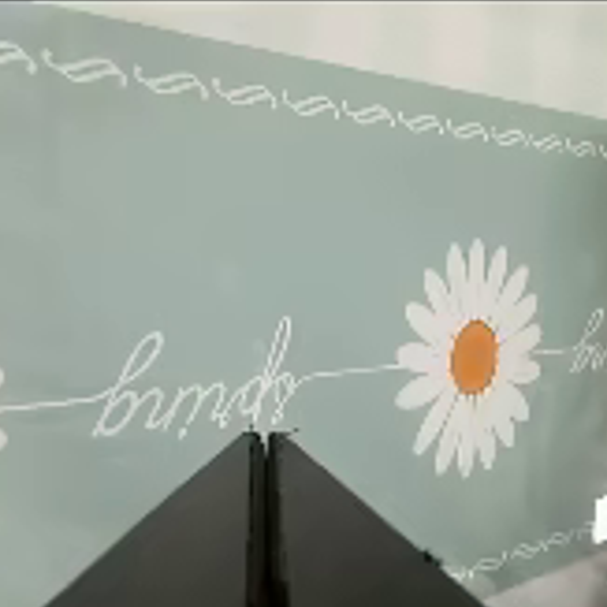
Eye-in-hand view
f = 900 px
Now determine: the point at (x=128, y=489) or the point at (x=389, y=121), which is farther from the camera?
The point at (x=389, y=121)

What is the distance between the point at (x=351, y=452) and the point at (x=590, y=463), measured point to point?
206 mm

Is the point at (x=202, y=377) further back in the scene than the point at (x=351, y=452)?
No

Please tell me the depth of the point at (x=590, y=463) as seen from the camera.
539 mm

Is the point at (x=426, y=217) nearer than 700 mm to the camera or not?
Yes

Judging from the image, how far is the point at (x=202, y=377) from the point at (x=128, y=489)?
51 mm

